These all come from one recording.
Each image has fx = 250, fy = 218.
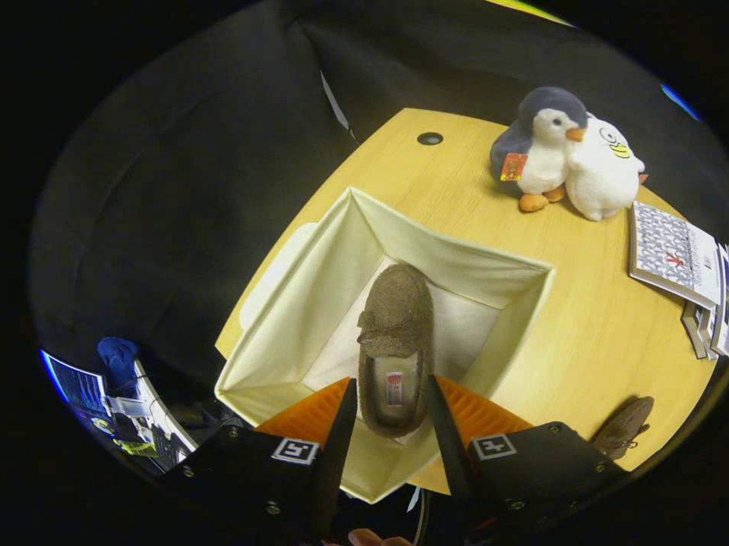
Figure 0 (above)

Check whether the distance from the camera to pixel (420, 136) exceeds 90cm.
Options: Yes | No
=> No
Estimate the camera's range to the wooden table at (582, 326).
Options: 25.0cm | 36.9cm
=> 25.0cm
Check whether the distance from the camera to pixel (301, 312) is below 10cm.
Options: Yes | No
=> No
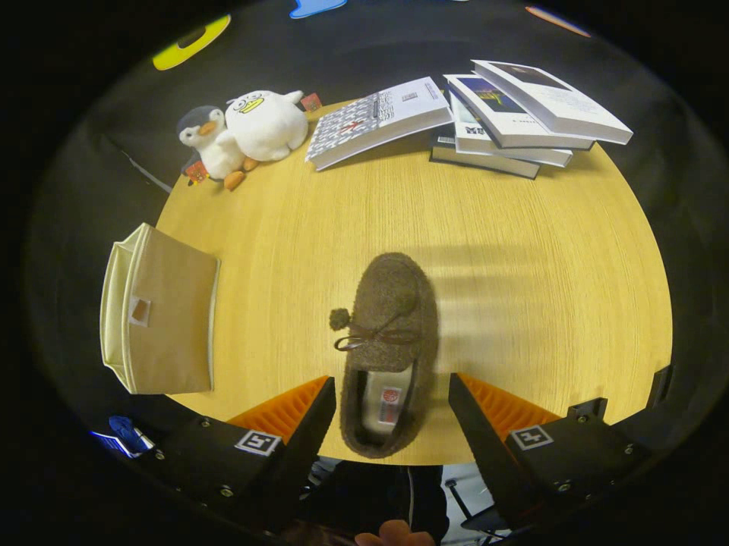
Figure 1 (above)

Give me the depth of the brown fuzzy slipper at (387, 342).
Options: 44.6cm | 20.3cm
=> 20.3cm
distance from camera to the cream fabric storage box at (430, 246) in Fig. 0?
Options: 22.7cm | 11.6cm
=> 22.7cm
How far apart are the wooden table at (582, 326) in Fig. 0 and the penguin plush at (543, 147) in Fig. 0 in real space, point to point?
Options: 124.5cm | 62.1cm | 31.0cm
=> 31.0cm
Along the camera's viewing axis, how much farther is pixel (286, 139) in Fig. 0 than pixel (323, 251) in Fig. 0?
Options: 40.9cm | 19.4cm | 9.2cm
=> 40.9cm
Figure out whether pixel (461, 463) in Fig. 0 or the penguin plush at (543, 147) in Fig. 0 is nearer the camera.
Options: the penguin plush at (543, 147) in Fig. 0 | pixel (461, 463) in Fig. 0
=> pixel (461, 463) in Fig. 0
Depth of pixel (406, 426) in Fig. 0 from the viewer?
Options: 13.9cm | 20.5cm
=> 13.9cm
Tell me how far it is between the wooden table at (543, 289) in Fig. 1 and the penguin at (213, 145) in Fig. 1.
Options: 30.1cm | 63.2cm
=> 63.2cm
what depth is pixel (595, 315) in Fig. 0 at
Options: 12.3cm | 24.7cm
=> 24.7cm
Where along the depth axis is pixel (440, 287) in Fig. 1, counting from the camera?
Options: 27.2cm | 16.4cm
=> 27.2cm
